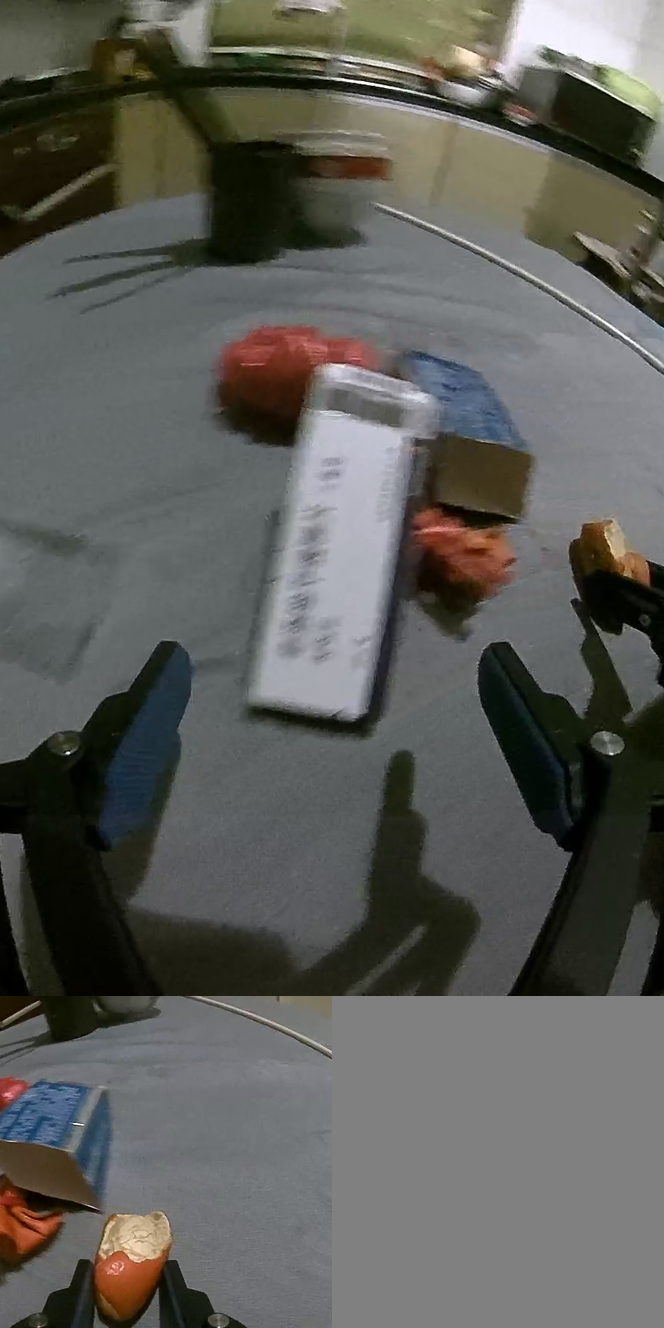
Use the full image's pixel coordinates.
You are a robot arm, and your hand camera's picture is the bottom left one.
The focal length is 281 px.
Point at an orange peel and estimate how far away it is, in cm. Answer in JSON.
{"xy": [133, 1263], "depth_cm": 10.5}
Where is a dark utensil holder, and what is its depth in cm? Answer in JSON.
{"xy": [69, 1004], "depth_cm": 31.1}
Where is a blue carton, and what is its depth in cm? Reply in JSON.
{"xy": [56, 1141], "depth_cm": 13.8}
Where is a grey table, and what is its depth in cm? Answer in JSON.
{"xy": [280, 1168], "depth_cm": 15.8}
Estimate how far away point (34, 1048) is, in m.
0.351
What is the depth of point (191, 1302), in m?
0.090
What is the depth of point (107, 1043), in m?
0.310
